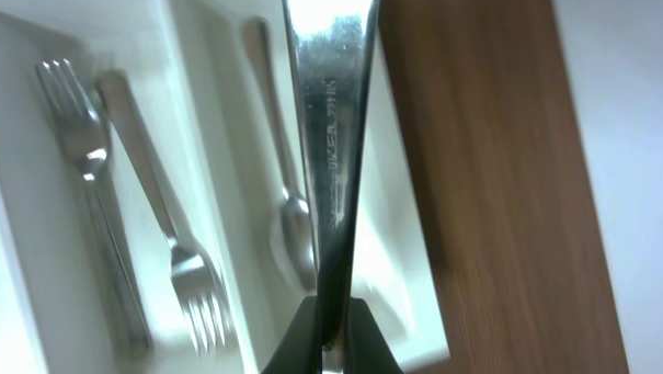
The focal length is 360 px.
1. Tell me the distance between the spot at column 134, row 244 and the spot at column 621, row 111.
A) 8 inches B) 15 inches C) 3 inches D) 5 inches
B
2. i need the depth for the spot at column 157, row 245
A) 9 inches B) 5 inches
A
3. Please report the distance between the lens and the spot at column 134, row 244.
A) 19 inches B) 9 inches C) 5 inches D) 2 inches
B
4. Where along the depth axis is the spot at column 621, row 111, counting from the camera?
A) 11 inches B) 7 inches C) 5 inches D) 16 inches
A
